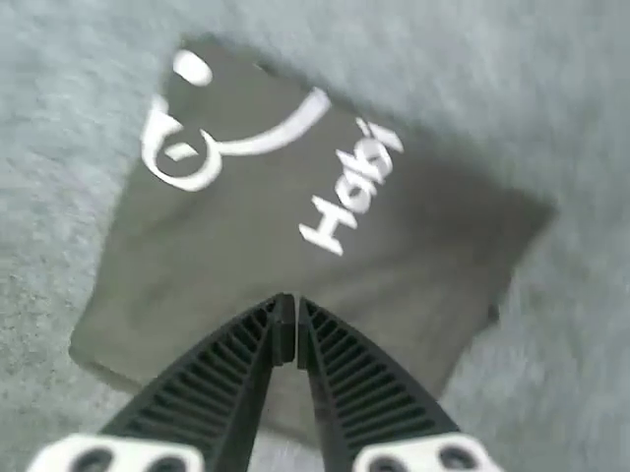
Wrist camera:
Compare the depth of the point at (x=261, y=147) and the point at (x=449, y=442); which is closer to the camera?

the point at (x=449, y=442)

Depth estimate for the point at (x=548, y=351), please. I need it in mm. A rough figure will do.

224 mm

is the camera less than 100 mm away from the point at (x=570, y=350)

no

So how far away from us is the point at (x=461, y=67) in this picture (mm)? A rough figure will do.

197 mm

how far away is the point at (x=552, y=168) from the camera in this shot
I need it in mm. A rough figure will do.

206 mm

Give the 3D distance separating the point at (x=449, y=442) and the point at (x=461, y=67). I need it in mm. A rough figure will do.

168 mm

Please report the distance between the lens and the point at (x=554, y=365). I need it in mm. A rough figure will do.

225 mm

